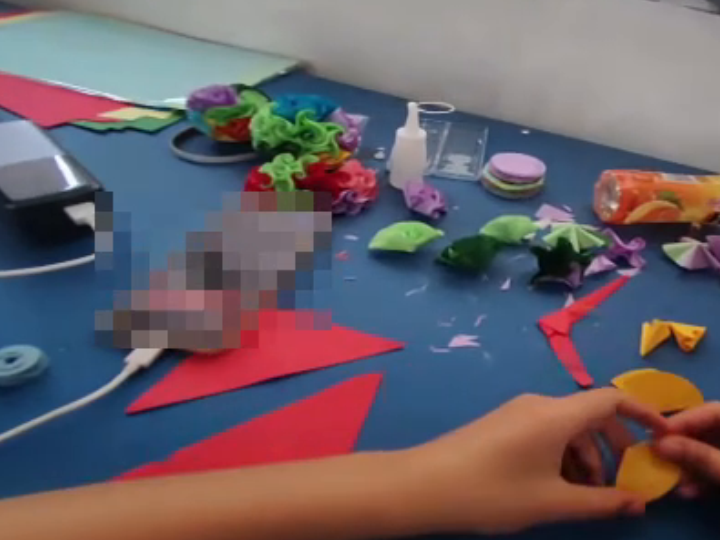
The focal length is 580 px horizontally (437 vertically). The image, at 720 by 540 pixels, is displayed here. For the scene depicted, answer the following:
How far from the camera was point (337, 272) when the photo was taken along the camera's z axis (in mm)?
437

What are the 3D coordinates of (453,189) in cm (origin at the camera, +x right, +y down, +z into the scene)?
(8.4, -9.7, 51.6)

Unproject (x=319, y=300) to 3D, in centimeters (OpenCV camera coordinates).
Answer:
(-2.3, 2.5, 41.8)

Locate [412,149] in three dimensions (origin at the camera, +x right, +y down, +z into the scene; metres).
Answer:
(0.043, -0.132, 0.473)

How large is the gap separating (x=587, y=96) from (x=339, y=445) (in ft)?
1.681

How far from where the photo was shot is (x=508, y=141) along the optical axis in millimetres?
582

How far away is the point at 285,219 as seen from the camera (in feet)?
1.558

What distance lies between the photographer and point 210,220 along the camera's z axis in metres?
0.484

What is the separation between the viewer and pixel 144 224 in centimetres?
48.4

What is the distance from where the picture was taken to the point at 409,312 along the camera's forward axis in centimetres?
39.9

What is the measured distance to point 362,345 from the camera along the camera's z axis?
379 millimetres

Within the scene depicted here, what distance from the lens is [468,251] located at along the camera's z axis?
1.346 feet

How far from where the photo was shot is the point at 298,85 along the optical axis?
0.676 metres

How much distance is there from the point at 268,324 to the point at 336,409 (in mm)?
89
